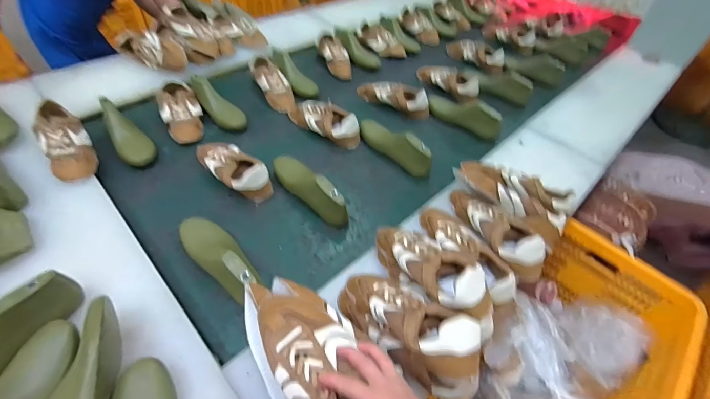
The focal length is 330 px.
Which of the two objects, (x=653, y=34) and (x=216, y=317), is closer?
(x=216, y=317)

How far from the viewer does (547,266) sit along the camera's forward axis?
104.1cm

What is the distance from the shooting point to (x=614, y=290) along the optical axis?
914mm

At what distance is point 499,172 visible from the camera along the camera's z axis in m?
0.736

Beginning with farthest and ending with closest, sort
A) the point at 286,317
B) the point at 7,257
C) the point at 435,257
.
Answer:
the point at 7,257 > the point at 435,257 > the point at 286,317

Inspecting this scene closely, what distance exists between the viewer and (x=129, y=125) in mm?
878

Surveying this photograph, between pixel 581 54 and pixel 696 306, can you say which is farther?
pixel 581 54

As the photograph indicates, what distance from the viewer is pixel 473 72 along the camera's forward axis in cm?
132.4

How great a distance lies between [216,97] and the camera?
38.66 inches

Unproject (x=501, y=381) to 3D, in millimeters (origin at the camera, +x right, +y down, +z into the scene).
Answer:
(310, 386, 702)

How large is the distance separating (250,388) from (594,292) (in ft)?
3.171

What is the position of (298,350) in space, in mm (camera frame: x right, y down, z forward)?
(-72, 195, 428)

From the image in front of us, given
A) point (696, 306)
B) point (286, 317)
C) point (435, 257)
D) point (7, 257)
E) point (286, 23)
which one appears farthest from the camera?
point (286, 23)

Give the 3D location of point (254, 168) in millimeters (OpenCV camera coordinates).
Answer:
(-234, -74, 775)

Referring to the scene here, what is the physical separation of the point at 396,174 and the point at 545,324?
1.727 ft

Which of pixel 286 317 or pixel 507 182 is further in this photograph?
pixel 507 182

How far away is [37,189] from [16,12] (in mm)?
783

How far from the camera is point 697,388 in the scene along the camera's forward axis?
1.012 m

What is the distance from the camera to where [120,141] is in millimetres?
830

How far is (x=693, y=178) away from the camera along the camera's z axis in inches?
43.44

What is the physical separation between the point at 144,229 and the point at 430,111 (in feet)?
2.791

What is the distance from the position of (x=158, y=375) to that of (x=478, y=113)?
38.20 inches

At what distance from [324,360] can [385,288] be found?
0.156 metres
